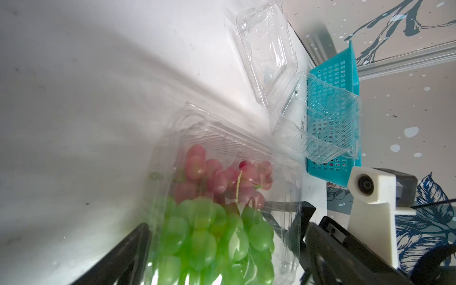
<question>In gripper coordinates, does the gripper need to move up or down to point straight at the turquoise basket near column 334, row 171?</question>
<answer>Down.</answer>
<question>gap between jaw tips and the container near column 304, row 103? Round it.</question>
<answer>Roughly 43 centimeters.</answer>
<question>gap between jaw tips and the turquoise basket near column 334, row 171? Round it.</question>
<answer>Roughly 39 centimeters.</answer>
